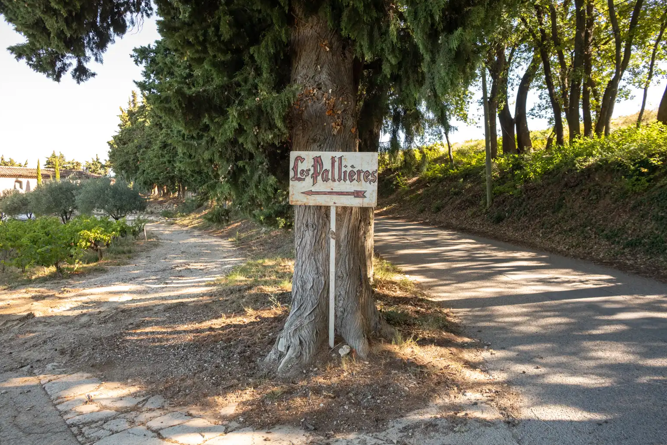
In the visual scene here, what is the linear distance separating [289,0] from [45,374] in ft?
16.9

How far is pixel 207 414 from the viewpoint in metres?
4.05

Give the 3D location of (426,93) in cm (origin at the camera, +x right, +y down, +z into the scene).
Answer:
(100, -138, 482)

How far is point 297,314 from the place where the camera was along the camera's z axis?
201 inches

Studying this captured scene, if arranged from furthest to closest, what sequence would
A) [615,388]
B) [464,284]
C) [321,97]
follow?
[464,284], [321,97], [615,388]

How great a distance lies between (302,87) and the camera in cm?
502

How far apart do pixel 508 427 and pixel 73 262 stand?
12.9m

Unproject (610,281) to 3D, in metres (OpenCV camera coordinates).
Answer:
(4.98, 1.05, 8.08)

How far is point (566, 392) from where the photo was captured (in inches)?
162

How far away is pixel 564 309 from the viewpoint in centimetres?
651

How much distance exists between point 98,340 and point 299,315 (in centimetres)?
323

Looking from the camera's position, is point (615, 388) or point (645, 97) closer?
point (615, 388)

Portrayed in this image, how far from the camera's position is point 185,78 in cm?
1112

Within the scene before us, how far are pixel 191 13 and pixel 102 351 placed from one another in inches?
177

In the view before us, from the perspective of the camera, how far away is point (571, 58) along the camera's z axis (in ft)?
64.0

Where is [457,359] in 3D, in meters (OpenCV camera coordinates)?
(1.36, 1.51, 4.95)

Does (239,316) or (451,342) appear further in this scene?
(239,316)

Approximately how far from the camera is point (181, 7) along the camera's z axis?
237 inches

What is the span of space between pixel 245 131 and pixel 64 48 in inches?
118

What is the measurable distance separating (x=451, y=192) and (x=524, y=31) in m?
8.06

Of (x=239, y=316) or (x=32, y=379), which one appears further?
(x=239, y=316)

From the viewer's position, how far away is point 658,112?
52.3 ft

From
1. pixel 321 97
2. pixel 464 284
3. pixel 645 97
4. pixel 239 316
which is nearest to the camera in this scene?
pixel 321 97
